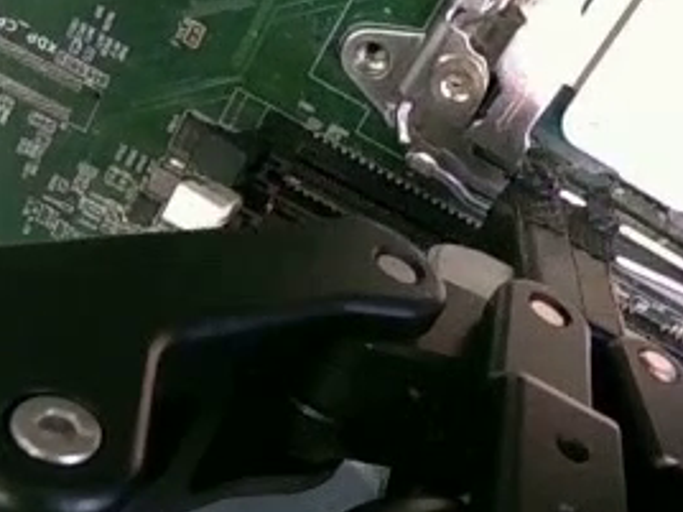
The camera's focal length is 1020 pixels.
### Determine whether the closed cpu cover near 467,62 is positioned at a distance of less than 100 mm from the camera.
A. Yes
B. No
B.

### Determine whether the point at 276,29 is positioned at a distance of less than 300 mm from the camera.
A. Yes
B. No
A.

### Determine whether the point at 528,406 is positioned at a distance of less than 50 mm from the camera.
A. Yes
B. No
B.

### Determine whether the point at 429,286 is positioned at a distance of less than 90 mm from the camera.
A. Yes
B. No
B.

